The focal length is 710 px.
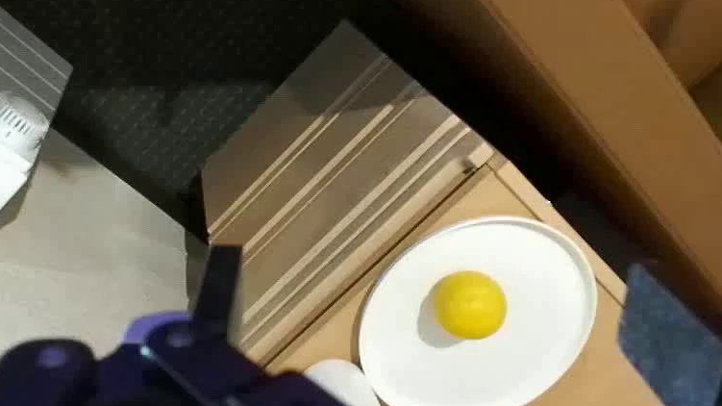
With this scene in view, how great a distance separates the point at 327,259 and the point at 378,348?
0.369 ft

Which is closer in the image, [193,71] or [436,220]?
[436,220]

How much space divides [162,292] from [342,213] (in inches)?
15.91

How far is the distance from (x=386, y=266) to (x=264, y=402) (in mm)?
653

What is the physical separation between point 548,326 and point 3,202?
60.6 cm

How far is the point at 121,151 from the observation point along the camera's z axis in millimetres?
1367

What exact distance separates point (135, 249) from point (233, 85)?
0.409 meters

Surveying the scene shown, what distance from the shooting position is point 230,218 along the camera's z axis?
3.571 feet

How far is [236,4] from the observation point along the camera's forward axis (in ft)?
4.269

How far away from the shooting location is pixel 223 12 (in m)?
1.302

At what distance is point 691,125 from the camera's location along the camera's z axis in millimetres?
736

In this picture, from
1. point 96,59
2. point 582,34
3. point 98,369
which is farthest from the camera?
point 96,59

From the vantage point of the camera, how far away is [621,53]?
0.682m

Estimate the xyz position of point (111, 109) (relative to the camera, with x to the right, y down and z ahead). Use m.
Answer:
(-0.482, -0.181, 1.328)

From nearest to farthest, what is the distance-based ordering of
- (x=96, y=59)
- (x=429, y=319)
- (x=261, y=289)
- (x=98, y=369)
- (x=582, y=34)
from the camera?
(x=98, y=369) < (x=582, y=34) < (x=429, y=319) < (x=261, y=289) < (x=96, y=59)

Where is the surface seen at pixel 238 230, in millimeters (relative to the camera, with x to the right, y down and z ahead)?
(-181, 41, 1035)

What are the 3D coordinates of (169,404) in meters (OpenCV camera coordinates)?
(-0.030, 0.032, 0.110)

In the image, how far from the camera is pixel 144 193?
1420mm

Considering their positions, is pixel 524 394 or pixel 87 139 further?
pixel 87 139

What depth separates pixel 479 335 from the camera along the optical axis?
0.731 m

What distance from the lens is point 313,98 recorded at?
1.149 m

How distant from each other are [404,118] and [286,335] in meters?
0.299

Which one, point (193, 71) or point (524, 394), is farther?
point (193, 71)
